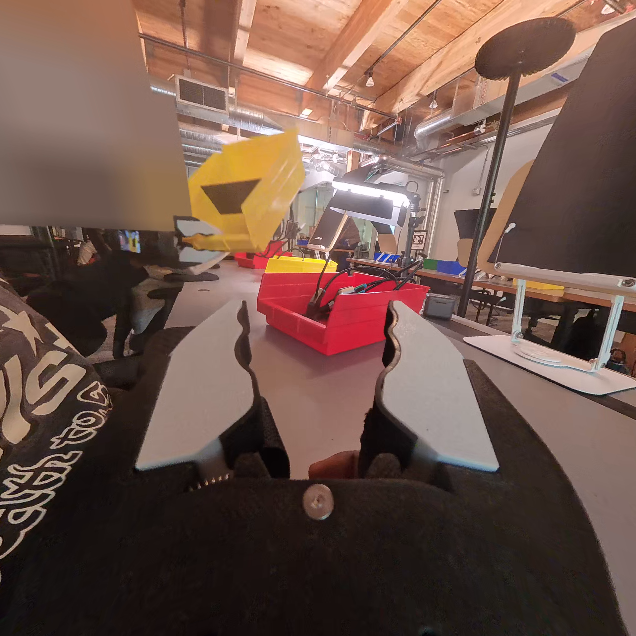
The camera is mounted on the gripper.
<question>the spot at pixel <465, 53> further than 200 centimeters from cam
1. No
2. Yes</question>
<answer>2</answer>
